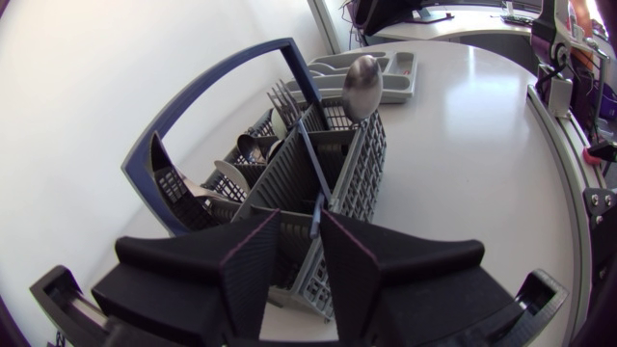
Query: Guess how far the spoon near (x=362, y=82) is from the lens. I need it in cm. Format: JSON
Result: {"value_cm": 14.7}
Query: What distance is pixel (x=367, y=68) from the camera at? I need it in cm. Format: JSON
Result: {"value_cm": 14.3}
Query: In this picture, how far from the camera is pixel (x=228, y=126)? I need it in cm. Format: JSON
Result: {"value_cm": 68.3}
